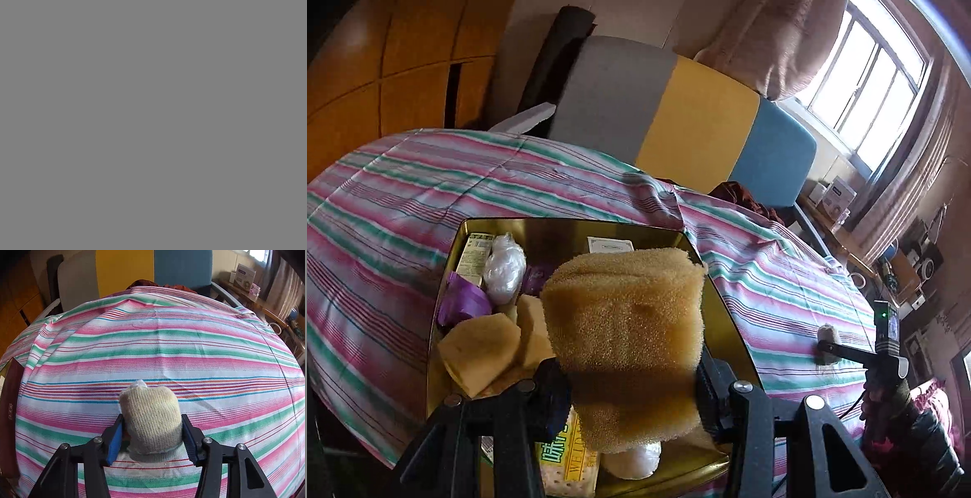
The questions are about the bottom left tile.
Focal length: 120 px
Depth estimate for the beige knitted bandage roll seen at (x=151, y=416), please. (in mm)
96 millimeters

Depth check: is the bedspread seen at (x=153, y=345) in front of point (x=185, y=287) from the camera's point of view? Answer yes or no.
Yes

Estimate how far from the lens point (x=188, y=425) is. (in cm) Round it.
9 centimeters

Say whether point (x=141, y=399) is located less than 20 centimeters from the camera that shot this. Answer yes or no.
Yes

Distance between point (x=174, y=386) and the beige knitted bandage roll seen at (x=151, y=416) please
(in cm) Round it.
7 centimeters

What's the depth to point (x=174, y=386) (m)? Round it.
0.16 meters

